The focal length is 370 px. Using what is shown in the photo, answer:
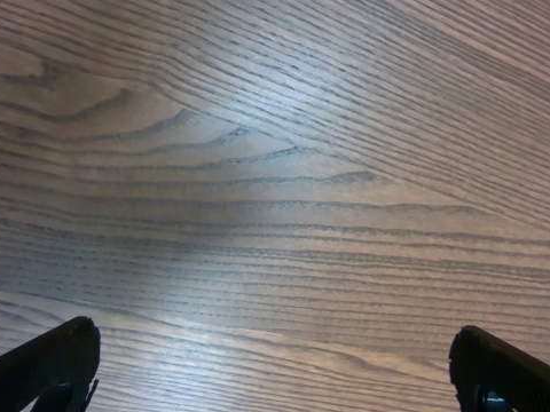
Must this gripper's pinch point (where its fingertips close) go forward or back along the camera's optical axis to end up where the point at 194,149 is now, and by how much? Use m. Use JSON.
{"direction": "forward", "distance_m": 0.106}

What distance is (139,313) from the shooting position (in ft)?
0.713

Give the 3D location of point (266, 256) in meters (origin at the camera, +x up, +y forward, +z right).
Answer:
(-0.031, 0.227, -0.005)

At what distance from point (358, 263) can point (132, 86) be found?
170 millimetres

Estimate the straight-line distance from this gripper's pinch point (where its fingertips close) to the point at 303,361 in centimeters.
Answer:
17.6

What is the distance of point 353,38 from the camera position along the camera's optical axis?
8.09 inches

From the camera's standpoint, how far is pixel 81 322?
3.48 inches

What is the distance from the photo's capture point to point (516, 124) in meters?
0.245

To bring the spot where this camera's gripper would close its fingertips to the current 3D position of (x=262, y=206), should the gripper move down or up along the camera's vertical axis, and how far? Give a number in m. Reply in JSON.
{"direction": "up", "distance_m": 0.034}

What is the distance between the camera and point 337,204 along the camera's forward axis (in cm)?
22.9

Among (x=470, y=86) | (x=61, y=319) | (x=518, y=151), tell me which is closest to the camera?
(x=61, y=319)

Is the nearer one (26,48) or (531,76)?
(26,48)

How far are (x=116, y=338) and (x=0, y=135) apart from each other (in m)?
0.125

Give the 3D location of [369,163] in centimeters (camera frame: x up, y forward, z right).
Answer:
(2.6, 22.7, 5.8)

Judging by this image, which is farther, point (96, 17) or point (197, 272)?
point (197, 272)

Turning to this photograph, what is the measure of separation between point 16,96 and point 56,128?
0.85 inches

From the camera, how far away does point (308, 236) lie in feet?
0.756

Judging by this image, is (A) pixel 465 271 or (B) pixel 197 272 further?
(A) pixel 465 271

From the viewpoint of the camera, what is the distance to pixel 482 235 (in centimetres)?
26.2

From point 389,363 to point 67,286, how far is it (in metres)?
0.222

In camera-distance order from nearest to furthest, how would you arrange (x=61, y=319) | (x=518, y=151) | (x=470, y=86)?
(x=61, y=319)
(x=470, y=86)
(x=518, y=151)

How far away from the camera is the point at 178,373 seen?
234mm

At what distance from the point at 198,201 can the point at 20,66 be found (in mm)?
105

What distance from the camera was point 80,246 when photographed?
20.0 centimetres

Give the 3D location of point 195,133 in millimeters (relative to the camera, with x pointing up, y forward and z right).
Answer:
(39, 199, -42)

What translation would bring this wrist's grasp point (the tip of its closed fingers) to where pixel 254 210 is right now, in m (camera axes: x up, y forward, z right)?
(0.032, 0.123, -0.011)

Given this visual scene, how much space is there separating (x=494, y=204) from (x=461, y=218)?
0.089 ft
